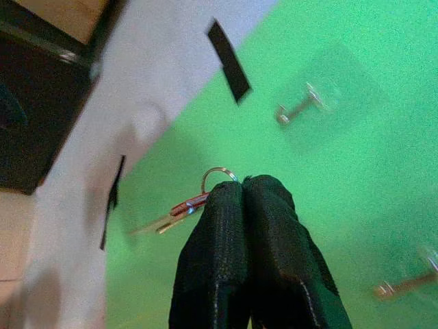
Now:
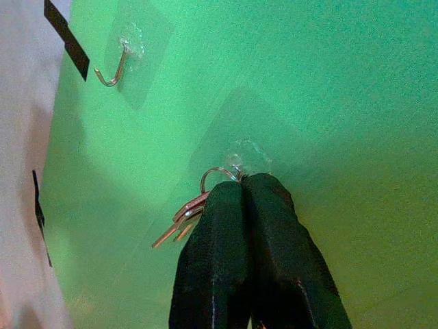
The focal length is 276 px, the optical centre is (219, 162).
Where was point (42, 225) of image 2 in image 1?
[111, 206]
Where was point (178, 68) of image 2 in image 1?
[379, 137]
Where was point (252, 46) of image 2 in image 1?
out of view
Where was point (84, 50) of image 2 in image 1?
[248, 78]
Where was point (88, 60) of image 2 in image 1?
[248, 88]
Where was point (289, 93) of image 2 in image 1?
out of view
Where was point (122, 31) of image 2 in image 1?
[311, 79]
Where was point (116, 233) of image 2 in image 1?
hidden
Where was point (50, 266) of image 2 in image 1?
[101, 249]
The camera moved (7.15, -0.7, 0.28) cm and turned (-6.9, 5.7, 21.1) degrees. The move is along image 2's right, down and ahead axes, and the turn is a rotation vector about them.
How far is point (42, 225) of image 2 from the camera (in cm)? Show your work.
Same point in image 1: (111, 206)
Lens distortion: small
With the camera's turn undone = (111, 206) rotated by (6.9, -5.7, -21.1) degrees = (99, 216)
Shift in x = 99 - 42 = 57 px
Pixels from centre = 99 - 219 = -120 px
Depth = (focal length × move right - pixels from centre × move ahead) / shift = (276 × 7.15 - (-120) × 0.28) / 57 = (1973.4 - (-33.6)) / 57 = 2007 / 57 = 35.2 cm
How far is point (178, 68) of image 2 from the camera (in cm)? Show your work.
Same point in image 1: (379, 137)
Lens distortion: small
With the camera's turn undone = (379, 137) rotated by (6.9, -5.7, -21.1) degrees = (324, 55)
Shift in x = 324 - 178 = 146 px
Pixels from centre = 324 - 219 = 105 px
Depth = (focal length × move right - pixels from centre × move ahead) / shift = (276 × 7.15 - 105 × 0.28) / 146 = (1973.4 - 29.4) / 146 = 1944 / 146 = 13.3 cm
